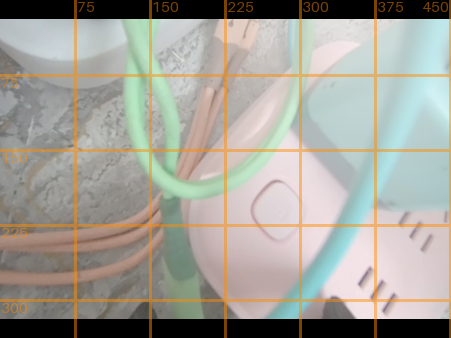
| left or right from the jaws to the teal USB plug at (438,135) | right |
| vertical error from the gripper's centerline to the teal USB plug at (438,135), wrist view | up: 6.2 centimeters |
